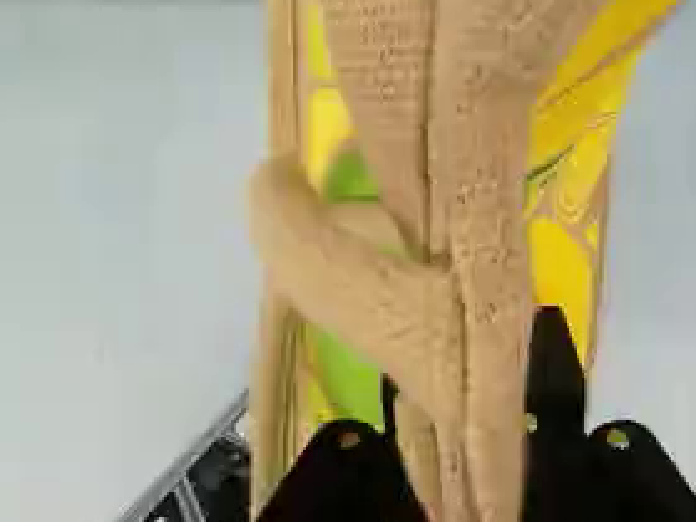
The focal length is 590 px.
Input: For the spot at pixel 88,85 and the spot at pixel 6,468, whose distance to the camera is larger?
Output: The spot at pixel 6,468.
Input: For the spot at pixel 147,13 and the spot at pixel 137,461, whose distance to the camera is larger?
Output: The spot at pixel 137,461.
Input: For the spot at pixel 249,70 and the spot at pixel 1,379, whose distance to the camera is larger?
Output: The spot at pixel 1,379.
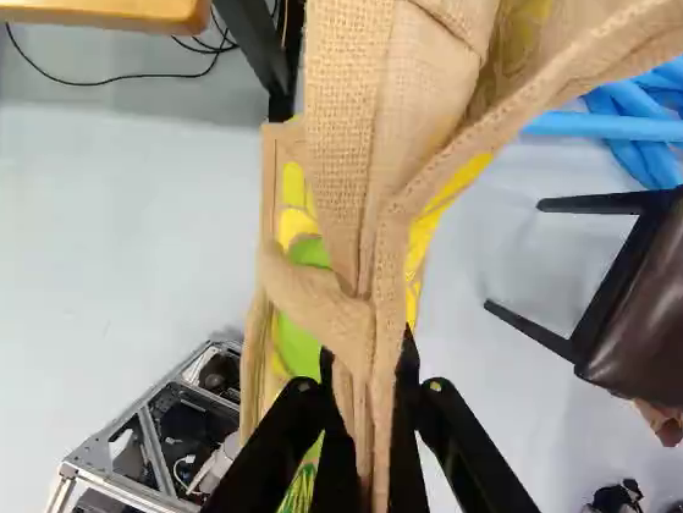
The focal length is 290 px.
Input: For the spot at pixel 585,109 and the spot at pixel 612,429, whose distance to the camera is larger?
Output: The spot at pixel 612,429.
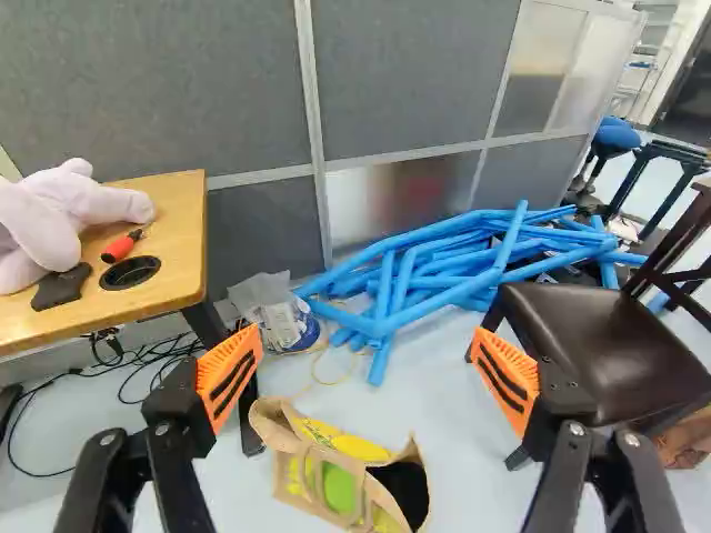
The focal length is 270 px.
Input: For the spot at pixel 373,201 and the spot at pixel 412,107, whose distance to the camera is larger?
Output: The spot at pixel 373,201.
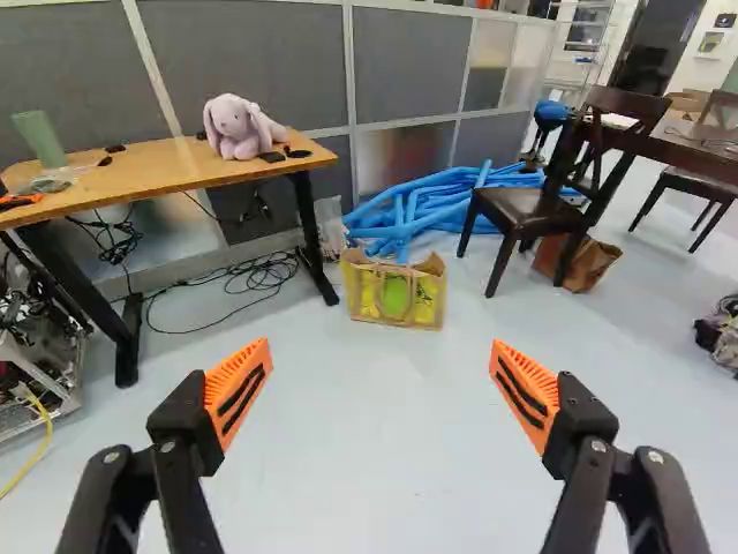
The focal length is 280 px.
Input: For the spot at pixel 310,38 and the spot at pixel 427,387, whose distance to the camera is larger?
Output: The spot at pixel 310,38.
